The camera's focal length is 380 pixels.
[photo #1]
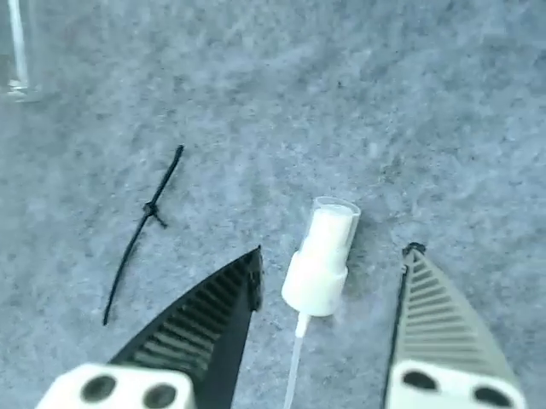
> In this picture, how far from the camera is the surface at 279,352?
18.1 centimeters.
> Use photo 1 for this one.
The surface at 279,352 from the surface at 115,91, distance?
13.5 centimeters.
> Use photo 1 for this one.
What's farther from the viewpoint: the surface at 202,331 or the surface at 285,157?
The surface at 285,157.
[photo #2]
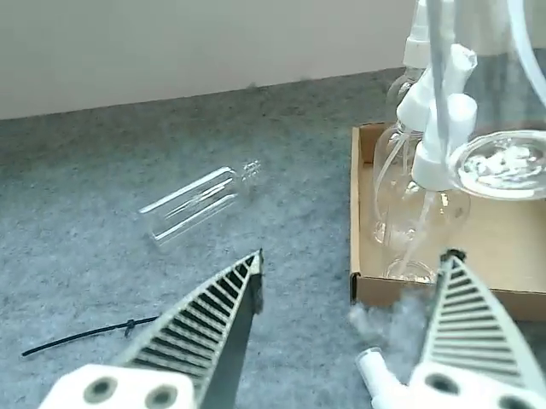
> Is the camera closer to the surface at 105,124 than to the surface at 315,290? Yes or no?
No.
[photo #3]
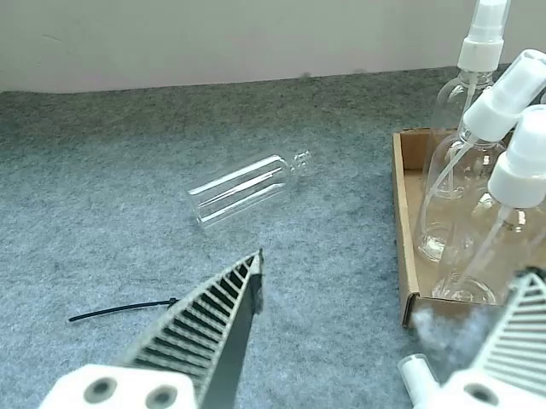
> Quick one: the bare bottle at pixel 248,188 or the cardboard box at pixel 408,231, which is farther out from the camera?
The bare bottle.
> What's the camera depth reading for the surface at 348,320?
25.1 centimeters.
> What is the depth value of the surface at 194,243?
31.2 centimeters.
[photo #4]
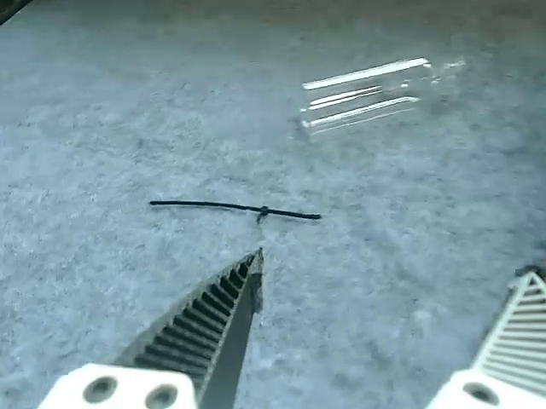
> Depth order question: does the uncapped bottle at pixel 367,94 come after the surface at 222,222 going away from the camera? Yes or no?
Yes.
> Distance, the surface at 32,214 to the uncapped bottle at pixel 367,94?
24.6 centimeters.
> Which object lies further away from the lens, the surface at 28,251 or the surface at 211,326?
The surface at 28,251.
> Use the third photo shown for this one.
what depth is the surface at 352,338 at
24.2 centimeters.
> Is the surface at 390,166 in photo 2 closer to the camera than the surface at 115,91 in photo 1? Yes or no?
No.
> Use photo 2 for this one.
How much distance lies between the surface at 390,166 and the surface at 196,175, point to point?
19.7 centimeters.
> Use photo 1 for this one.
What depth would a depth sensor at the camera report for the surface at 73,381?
7.4 centimeters.
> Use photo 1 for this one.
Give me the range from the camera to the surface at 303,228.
15.6 centimeters.
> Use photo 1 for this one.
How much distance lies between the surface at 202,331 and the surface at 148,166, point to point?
9.2 centimeters.
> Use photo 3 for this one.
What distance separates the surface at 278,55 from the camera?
45.7 centimeters.
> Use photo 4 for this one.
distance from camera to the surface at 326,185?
23.9 centimeters.
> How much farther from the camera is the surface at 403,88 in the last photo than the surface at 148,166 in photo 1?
11.6 centimeters.
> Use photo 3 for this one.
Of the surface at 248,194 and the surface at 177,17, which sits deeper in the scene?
The surface at 177,17.
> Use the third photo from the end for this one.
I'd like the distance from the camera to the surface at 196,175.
37.6 centimeters.
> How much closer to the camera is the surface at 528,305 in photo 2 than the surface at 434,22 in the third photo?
19.3 centimeters.
